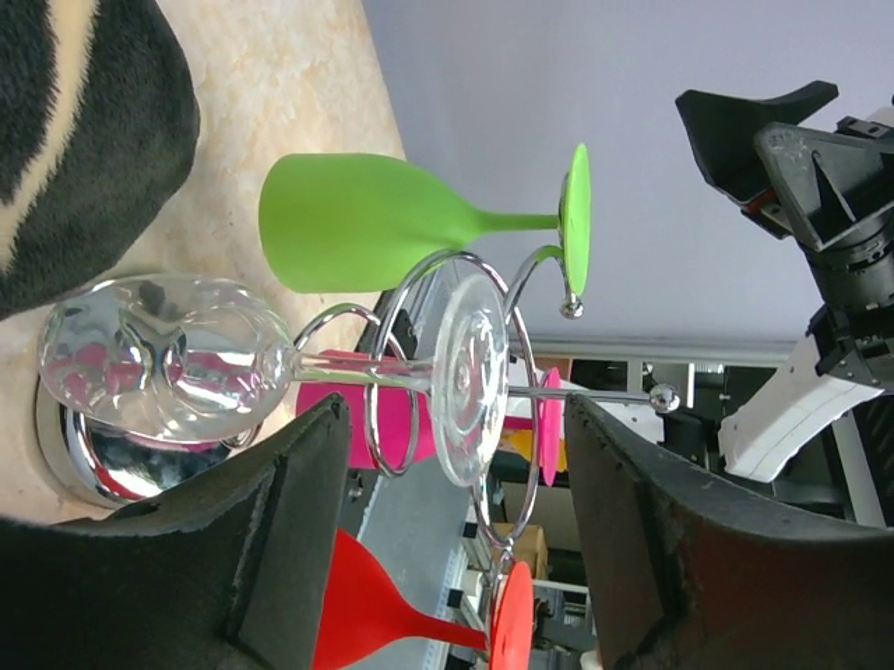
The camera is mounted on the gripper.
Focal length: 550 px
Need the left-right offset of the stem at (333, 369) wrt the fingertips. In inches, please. 2.1 to the left
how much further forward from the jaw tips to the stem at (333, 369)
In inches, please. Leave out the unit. 2.2
